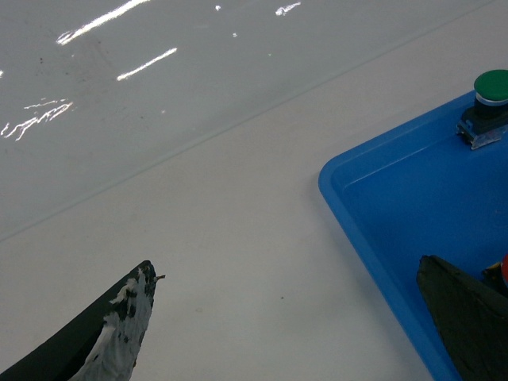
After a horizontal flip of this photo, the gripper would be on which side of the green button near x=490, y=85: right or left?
right
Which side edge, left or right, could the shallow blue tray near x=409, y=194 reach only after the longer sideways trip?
left
